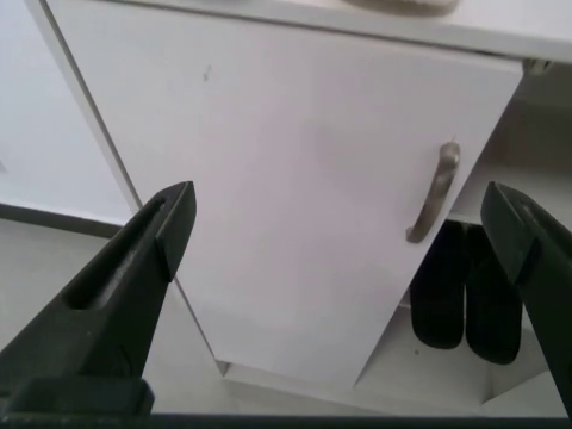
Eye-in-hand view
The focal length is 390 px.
What's the camera depth reading for the black slippers seen at (467, 298)?
23.9 inches
What is the true 3D distance from the black slippers seen at (467, 298) to the closed door seen at (293, 178)?
17.6 inches
camera to the closed door seen at (293, 178) distance pls
12.0 inches
In terms of distance to the camera, which is greater: point (297, 273) or point (330, 173)?
point (297, 273)
Please report the distance between the lens and point (101, 201).
38.2 inches
Is point (196, 109) nearer than 21 inches to the camera or not?
yes
Which one is closer to the lens, point (222, 155) or point (284, 56), in this image?
point (284, 56)
Camera distance of point (113, 76)?
10.4 inches
